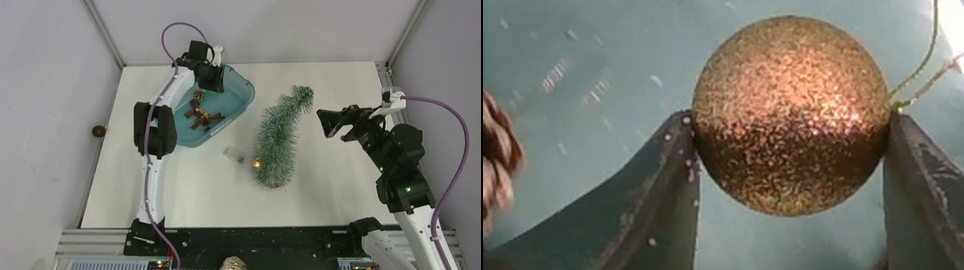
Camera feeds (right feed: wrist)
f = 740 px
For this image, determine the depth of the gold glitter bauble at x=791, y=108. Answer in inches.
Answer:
Looks like 5.0 inches.
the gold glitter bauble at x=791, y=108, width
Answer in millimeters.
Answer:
Best guess: 36 millimeters.
